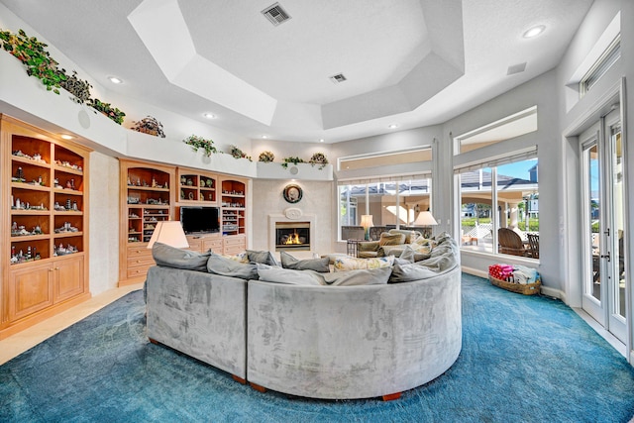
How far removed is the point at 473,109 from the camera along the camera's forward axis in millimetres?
5465

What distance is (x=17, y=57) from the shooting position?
272 cm

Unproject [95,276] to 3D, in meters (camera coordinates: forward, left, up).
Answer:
(4.39, 3.59, -1.06)

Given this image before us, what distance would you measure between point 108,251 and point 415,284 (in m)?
5.16

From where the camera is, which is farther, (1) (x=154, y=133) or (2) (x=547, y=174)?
(1) (x=154, y=133)

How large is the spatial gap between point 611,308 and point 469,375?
2.01 m

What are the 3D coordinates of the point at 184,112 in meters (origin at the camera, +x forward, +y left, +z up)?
(5.81, 2.84, 2.13)

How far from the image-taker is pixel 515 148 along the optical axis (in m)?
4.58

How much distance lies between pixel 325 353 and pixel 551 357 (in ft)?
6.84

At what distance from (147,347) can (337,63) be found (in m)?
4.76

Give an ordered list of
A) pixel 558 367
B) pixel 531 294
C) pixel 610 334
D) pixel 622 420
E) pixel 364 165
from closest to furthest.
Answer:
pixel 622 420
pixel 558 367
pixel 610 334
pixel 531 294
pixel 364 165

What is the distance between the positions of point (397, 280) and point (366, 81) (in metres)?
4.49

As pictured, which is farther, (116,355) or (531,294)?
(531,294)

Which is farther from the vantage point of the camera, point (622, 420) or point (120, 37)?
point (120, 37)

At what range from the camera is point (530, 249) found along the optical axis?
184 inches

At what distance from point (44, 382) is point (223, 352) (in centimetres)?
137

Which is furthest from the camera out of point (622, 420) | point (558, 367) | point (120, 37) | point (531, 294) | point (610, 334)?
point (531, 294)

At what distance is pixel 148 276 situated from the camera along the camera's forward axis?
269cm

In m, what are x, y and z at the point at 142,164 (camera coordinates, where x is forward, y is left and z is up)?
(5.18, 3.35, 0.89)

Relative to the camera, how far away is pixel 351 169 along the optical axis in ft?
25.7

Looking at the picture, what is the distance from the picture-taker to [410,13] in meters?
3.45

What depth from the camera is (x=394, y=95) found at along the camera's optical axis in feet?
18.0

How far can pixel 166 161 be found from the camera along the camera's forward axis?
529 cm
